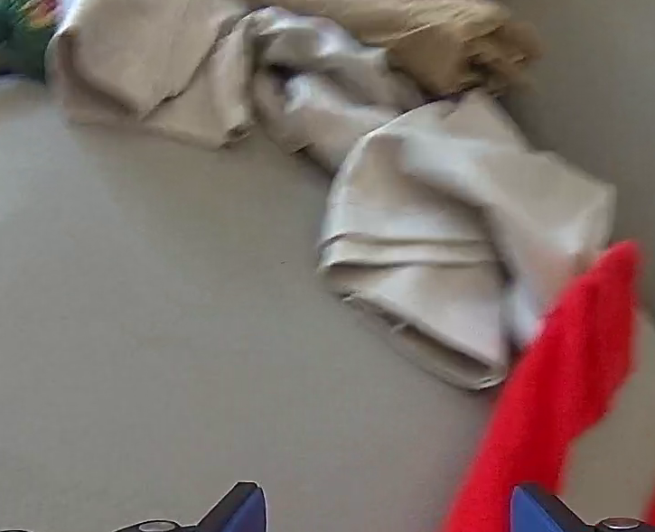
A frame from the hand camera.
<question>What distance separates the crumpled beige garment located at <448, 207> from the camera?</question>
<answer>315 millimeters or so.</answer>
